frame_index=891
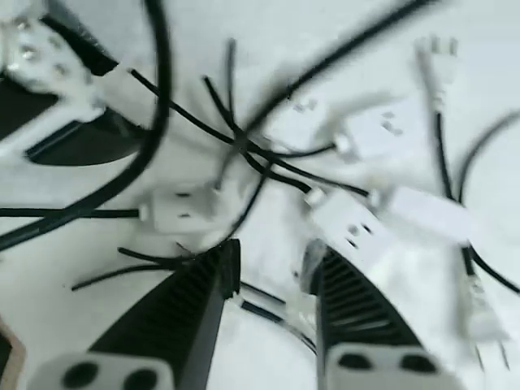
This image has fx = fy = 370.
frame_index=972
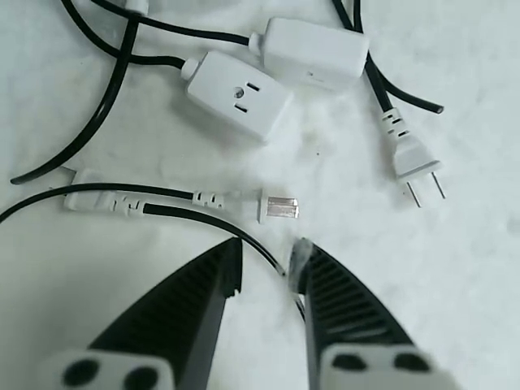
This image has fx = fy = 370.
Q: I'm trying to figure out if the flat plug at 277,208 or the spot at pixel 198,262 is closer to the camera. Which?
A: spot at pixel 198,262
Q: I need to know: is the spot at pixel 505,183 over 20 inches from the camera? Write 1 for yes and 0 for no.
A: 0
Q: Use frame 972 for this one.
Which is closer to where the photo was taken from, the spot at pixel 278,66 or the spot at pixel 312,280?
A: spot at pixel 312,280
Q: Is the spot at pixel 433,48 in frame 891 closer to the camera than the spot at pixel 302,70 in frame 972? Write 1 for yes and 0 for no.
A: 0
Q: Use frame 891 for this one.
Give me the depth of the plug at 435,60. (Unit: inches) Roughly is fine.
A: 9
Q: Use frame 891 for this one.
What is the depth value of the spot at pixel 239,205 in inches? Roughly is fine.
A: 9
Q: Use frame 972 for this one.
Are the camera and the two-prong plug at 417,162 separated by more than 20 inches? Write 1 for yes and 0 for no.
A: 0
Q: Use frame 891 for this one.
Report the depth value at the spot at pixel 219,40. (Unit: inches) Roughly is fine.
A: 9
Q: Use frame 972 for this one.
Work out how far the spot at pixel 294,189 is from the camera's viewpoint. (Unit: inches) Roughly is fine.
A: 8
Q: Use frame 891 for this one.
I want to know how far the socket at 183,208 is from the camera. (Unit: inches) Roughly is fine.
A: 8
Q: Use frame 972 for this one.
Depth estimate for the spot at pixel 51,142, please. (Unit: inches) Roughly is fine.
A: 8
